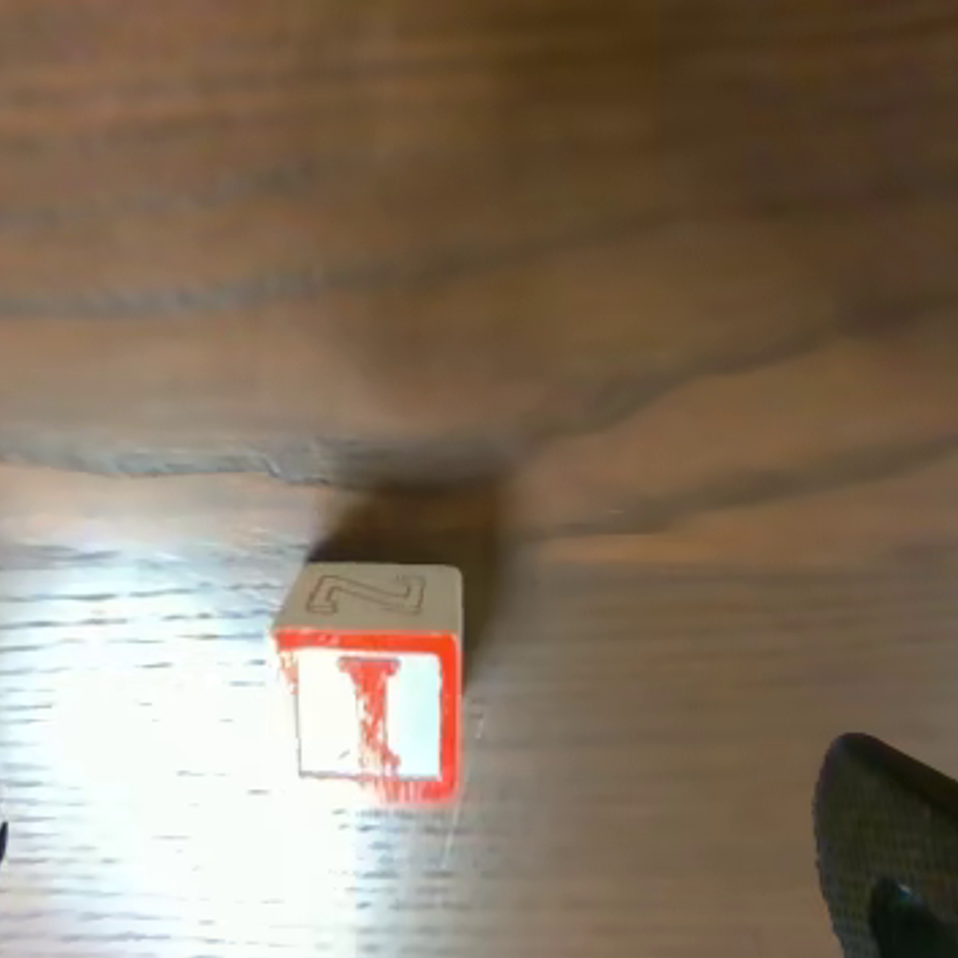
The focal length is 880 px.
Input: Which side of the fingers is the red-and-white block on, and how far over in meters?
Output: Left 0.003 meters
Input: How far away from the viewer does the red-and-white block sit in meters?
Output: About 0.141 meters
